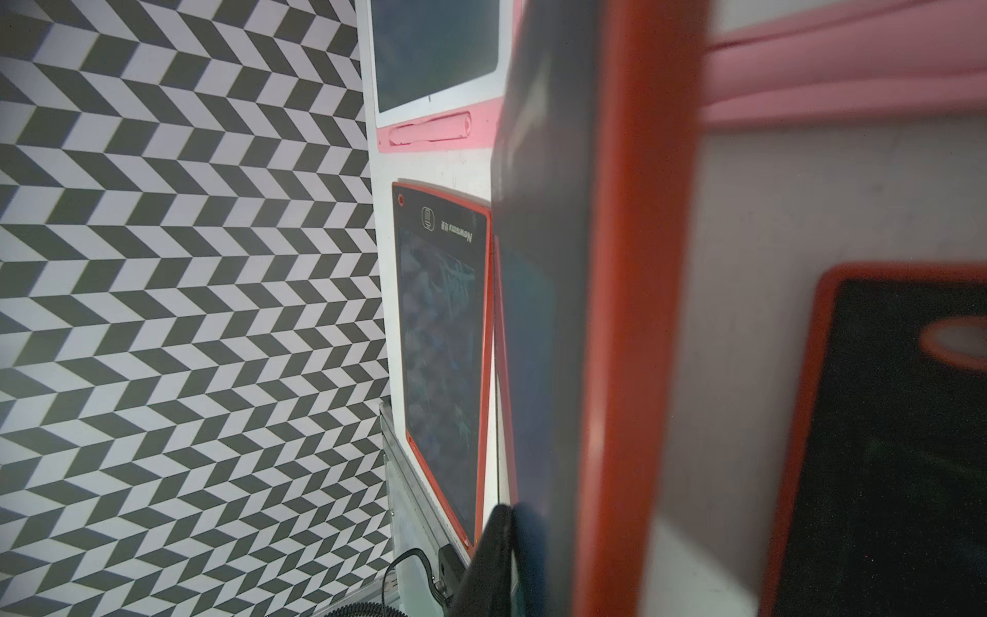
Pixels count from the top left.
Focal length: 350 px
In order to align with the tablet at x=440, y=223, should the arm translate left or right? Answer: left
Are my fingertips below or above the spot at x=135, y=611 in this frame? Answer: above
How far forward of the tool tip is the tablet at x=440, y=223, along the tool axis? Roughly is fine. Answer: approximately 13 centimeters
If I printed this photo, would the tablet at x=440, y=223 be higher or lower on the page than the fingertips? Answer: higher
